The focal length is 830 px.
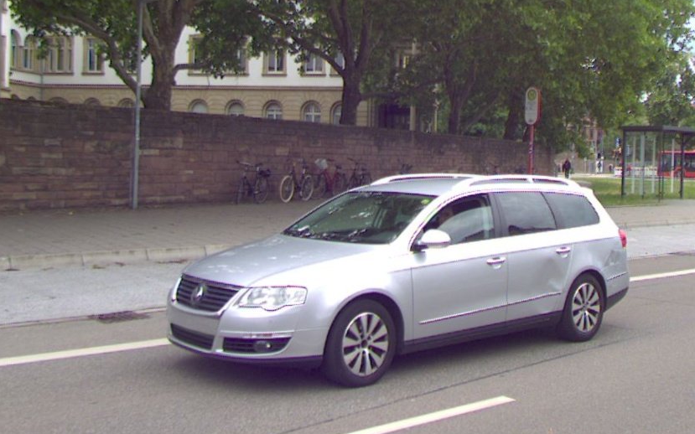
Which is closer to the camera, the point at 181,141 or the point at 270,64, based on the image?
the point at 181,141

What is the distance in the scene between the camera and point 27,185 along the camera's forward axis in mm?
16768

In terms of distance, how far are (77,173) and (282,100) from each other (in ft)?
140

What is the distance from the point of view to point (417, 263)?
20.8 ft

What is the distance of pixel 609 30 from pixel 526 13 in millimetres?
4050

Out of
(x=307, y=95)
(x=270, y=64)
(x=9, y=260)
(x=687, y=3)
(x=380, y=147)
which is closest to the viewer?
(x=9, y=260)

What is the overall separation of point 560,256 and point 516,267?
23.1 inches

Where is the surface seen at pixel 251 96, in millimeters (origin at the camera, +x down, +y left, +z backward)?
(-8474, 7013, -60125)

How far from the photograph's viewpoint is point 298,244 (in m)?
6.65

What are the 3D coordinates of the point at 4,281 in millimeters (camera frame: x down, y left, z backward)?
(762, 4245, -10374)

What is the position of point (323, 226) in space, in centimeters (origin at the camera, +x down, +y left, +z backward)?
(8, 22, -761)

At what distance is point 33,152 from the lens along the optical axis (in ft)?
55.1

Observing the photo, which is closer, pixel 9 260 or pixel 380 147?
pixel 9 260

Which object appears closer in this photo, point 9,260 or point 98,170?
point 9,260

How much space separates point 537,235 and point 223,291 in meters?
2.84

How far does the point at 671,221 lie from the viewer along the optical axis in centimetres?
2210

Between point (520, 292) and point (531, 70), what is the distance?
26453 mm

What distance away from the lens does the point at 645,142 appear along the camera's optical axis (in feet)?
94.0

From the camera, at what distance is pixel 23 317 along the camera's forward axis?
8.57 m

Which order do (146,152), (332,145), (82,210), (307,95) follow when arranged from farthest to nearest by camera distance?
(307,95) > (332,145) > (146,152) > (82,210)

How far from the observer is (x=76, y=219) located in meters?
15.8

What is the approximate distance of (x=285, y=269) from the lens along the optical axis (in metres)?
6.01

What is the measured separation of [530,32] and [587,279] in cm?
1971
